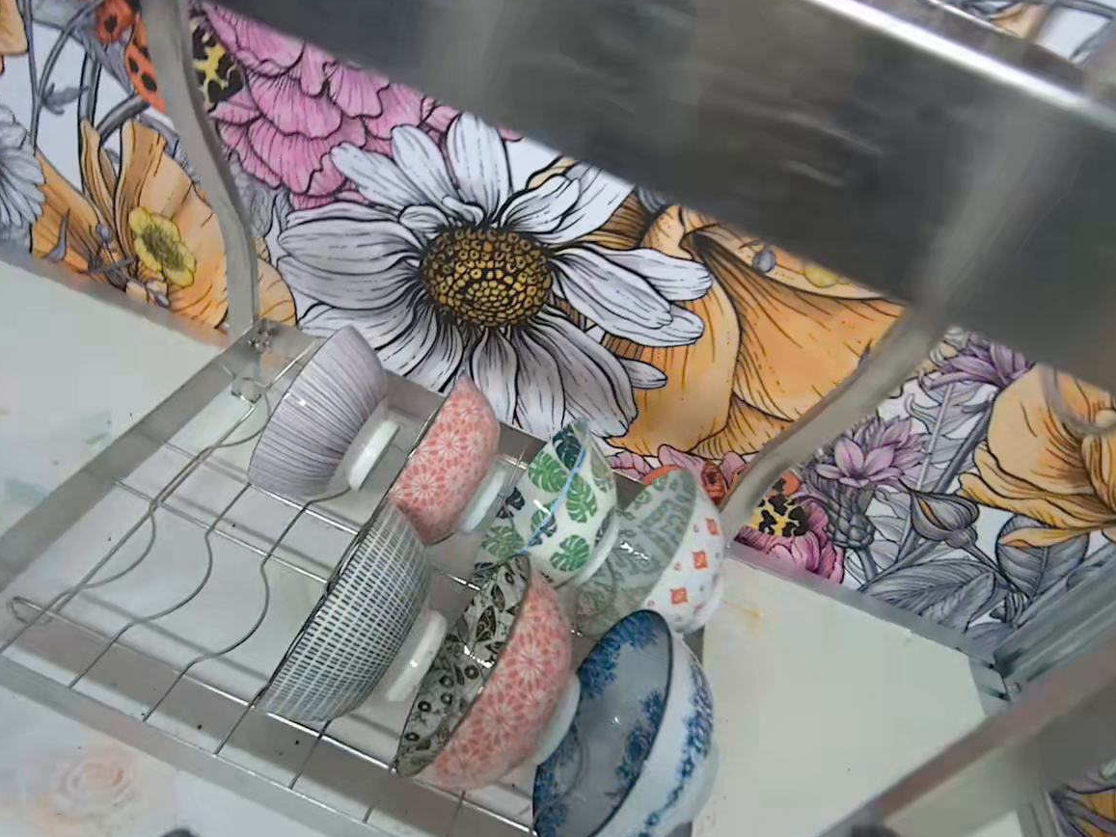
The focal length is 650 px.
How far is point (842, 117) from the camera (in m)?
0.094
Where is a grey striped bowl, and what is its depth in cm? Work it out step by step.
Position in the image: (340, 386)
Endpoints: (274, 491), (367, 343)
Span in pixels = √((367 - 274)² + (491 - 343)²) = 175 px
Real span ≈ 10.0 cm
Depth = focal length × real span / span in pixels = 650 × 10.0 / 175 = 37.1 cm
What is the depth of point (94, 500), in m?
0.368
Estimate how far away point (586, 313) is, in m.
0.506
